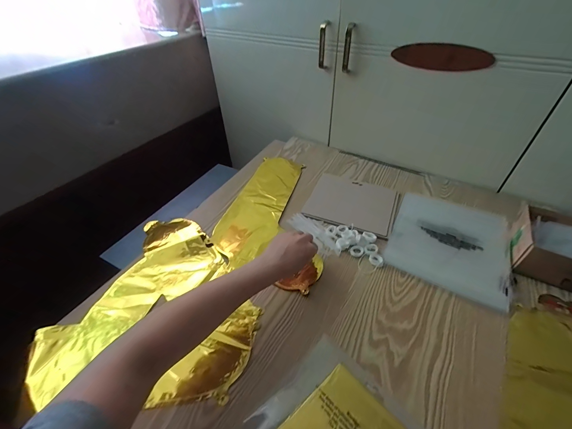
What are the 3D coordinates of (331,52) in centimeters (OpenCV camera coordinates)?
(11.4, -41.0, 67.1)

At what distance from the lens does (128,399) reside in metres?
0.26

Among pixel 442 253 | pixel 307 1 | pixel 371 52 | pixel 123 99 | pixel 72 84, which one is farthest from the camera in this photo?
pixel 307 1

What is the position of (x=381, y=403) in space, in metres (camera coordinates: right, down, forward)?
(0.127, 0.253, 0.354)

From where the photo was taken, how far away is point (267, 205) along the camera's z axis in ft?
2.09

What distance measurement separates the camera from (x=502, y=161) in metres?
0.64

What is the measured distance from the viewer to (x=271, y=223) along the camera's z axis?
1.954 feet

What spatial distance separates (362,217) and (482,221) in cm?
25.8

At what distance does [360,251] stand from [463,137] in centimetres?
39.9

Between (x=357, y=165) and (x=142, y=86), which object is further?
(x=142, y=86)

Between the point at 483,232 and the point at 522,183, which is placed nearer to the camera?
the point at 483,232

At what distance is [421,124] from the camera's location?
655mm

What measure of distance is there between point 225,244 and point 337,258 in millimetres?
232

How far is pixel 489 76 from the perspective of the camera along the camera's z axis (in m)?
0.55

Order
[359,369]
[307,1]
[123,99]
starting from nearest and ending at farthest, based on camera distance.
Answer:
1. [359,369]
2. [123,99]
3. [307,1]

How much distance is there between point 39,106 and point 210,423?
834mm

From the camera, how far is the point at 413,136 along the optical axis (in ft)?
2.21

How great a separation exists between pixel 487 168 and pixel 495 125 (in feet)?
0.35

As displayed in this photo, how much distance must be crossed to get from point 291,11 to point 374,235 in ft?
5.76

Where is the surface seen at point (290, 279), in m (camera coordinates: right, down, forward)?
(0.008, 0.119, 0.486)

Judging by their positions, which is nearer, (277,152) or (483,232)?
(483,232)

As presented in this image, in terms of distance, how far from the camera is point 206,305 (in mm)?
343

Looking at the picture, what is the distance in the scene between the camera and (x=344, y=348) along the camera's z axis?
1.327 ft
